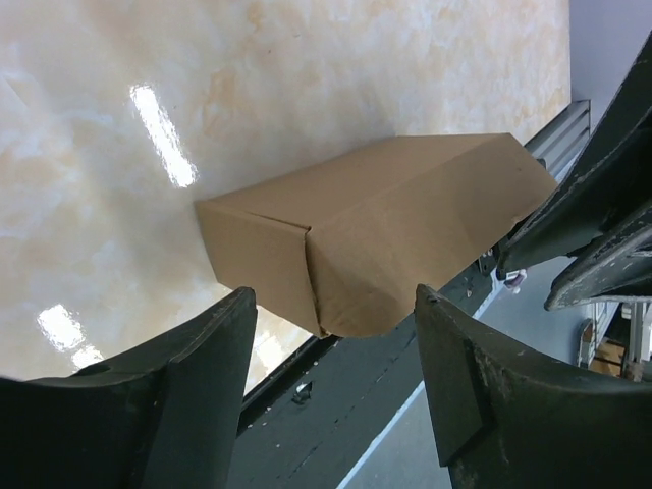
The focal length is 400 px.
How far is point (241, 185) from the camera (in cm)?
23.8
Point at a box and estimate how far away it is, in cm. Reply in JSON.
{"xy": [333, 239], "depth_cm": 15.7}
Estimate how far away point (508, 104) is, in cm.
45.9
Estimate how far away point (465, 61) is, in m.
0.383
